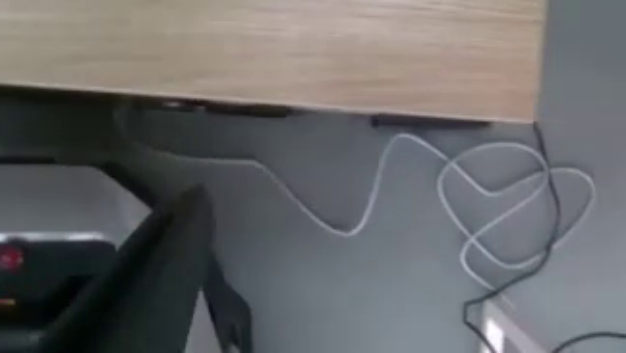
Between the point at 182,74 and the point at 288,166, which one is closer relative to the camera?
the point at 182,74

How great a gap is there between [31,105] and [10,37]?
79.5 centimetres

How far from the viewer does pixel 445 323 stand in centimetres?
114.7

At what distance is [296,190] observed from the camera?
112.3 cm

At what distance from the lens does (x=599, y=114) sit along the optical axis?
3.668ft

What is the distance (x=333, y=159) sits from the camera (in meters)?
1.121

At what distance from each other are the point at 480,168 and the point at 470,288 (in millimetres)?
226

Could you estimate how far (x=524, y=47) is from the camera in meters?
0.362

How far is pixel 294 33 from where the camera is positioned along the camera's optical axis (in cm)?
35.6

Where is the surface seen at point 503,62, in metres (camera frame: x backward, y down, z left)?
(-0.362, -0.067, -0.111)

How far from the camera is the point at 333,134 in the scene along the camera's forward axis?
3.669 feet

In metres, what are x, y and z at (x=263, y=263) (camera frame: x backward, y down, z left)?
(-1.128, 0.154, 0.083)

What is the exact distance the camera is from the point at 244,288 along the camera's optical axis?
44.43 inches

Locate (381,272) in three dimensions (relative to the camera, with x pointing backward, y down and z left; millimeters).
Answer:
(-1136, 176, -127)

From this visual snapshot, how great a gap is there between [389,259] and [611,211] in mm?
435

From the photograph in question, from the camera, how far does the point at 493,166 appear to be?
3.684ft

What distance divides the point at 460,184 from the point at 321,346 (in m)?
0.390

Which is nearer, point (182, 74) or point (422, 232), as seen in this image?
point (182, 74)

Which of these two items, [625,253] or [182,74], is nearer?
[182,74]

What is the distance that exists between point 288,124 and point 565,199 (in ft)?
1.719

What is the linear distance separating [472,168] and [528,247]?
188 mm
